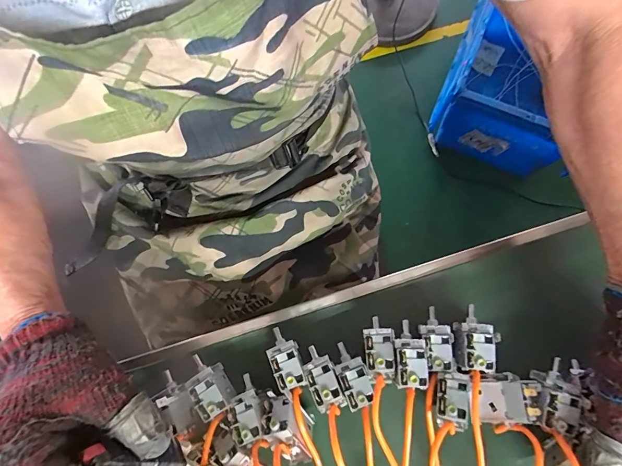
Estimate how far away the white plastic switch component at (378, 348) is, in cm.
31.0
